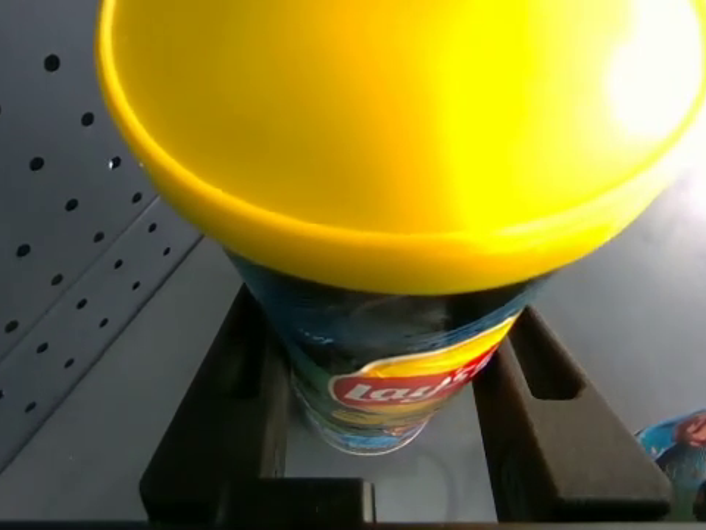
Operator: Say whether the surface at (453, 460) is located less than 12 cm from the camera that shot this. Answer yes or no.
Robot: No.
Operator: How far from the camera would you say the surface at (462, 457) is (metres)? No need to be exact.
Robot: 0.22 m.
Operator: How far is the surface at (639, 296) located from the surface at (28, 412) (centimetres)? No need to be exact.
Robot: 31 cm.
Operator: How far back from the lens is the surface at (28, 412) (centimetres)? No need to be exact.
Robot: 22 cm.
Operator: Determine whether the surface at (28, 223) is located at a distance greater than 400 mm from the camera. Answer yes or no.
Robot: No.
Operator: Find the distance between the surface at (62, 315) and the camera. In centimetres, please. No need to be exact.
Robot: 22 cm.
